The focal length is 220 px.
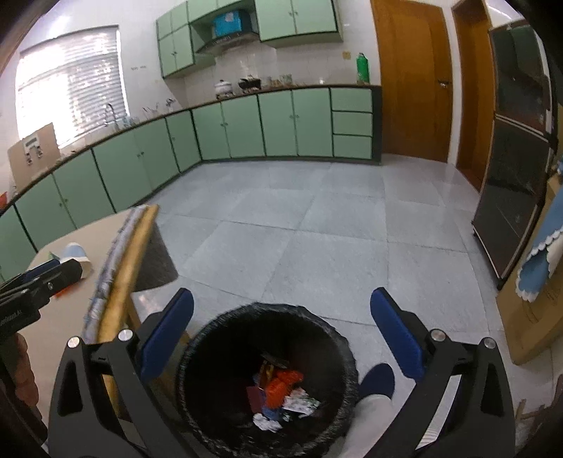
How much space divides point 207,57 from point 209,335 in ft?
9.687

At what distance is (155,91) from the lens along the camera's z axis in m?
2.002

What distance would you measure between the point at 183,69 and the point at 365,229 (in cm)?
274.9

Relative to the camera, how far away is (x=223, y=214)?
1.380m

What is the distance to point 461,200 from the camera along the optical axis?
4.017ft

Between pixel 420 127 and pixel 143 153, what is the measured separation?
288.5cm

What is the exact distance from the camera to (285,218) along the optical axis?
1254mm

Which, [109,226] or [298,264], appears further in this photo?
[298,264]

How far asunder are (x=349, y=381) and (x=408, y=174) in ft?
6.073

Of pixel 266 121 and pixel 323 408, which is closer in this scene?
pixel 323 408

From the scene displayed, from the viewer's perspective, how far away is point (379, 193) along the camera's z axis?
1389 millimetres

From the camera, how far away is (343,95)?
5.091ft

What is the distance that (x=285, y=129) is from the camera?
1930 mm

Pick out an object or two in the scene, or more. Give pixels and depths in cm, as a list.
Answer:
- black bin [225,324]: 41.7 cm

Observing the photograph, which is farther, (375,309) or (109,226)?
(109,226)

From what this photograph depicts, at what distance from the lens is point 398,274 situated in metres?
0.802

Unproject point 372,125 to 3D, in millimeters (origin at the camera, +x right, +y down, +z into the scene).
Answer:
(778, -922, 1618)

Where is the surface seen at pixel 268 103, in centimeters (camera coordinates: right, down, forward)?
(-14.4, -122.1, 182.4)
